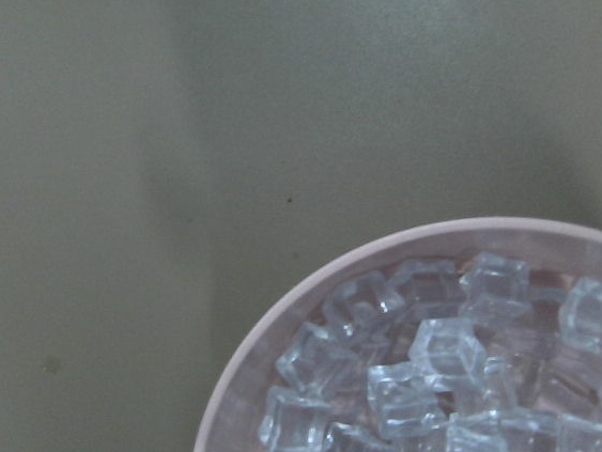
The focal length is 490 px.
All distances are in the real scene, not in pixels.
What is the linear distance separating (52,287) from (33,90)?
11.0 centimetres

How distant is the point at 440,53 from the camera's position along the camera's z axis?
24.4 cm

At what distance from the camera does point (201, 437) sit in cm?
16.2

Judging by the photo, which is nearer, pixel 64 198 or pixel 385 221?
pixel 385 221

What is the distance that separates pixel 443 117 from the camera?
244mm

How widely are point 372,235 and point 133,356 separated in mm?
145

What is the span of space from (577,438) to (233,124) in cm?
21.0

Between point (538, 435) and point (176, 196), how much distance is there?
20.3 centimetres

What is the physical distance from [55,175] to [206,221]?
0.090 metres

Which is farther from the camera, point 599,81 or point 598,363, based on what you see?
point 599,81

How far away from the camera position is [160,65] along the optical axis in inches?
10.44

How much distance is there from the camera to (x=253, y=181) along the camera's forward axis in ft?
0.849

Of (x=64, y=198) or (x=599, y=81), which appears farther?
(x=64, y=198)

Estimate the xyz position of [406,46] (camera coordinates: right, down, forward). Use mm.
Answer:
(53, -89, 247)

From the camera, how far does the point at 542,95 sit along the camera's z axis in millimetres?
238

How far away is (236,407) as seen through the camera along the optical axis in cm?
17.7

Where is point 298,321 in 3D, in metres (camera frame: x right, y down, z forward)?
(-0.001, 0.037, 0.192)

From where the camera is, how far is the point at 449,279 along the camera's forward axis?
0.628 feet

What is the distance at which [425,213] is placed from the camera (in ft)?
0.808

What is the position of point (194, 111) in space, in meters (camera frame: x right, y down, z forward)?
(-0.056, -0.060, 0.263)

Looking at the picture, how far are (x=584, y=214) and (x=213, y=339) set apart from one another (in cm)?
19.7

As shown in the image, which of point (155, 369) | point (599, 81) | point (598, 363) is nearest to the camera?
point (598, 363)

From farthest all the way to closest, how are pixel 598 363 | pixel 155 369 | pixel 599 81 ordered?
pixel 155 369 > pixel 599 81 > pixel 598 363
